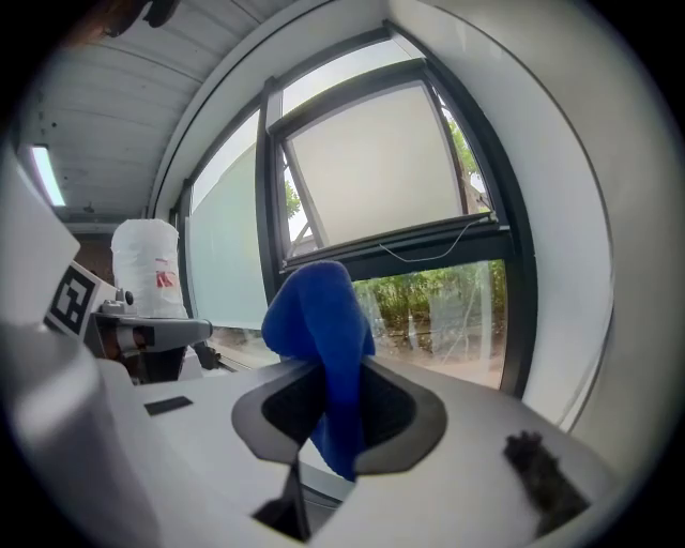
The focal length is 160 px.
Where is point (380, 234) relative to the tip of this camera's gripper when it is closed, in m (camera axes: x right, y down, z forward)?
(0.121, -0.178, 0.387)

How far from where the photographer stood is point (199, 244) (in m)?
1.294

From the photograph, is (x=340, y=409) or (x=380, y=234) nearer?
(x=340, y=409)

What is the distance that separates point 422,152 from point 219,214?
1.439 m

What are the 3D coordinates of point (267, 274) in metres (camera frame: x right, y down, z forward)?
(-0.343, -0.001, 0.675)

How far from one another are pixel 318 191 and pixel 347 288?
85.8 cm

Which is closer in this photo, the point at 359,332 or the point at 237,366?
the point at 359,332

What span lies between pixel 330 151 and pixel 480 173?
690 millimetres

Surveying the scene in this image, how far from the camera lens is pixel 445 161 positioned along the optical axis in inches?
21.73

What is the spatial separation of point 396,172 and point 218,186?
1.413m

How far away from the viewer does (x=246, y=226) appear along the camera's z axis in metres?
0.904

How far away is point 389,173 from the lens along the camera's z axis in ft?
2.150

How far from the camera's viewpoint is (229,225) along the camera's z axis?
39.49 inches

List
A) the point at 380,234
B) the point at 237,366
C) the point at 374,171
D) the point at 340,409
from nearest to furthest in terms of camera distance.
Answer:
the point at 340,409 < the point at 380,234 < the point at 374,171 < the point at 237,366

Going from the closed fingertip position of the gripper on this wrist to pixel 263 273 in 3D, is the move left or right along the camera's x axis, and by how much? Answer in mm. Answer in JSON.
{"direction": "left", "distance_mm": 356}

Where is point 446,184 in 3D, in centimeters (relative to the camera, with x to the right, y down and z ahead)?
(44.9, -39.5, 58.4)

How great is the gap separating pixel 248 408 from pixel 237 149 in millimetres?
1618

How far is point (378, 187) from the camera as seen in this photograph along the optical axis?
69.2 cm

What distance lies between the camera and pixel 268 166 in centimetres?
67.6

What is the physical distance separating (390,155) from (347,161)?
0.689 ft

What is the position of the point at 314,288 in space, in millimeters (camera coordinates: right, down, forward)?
(-19, 9, 101)

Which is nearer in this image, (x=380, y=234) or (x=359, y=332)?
(x=359, y=332)

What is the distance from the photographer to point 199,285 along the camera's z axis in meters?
1.349

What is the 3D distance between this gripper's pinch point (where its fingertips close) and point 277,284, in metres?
0.634

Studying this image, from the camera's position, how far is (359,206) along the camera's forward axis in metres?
0.749

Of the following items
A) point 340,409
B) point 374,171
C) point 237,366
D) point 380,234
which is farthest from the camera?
point 237,366

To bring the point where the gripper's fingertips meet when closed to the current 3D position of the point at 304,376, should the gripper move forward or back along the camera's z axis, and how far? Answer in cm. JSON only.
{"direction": "back", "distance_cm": 3.6}
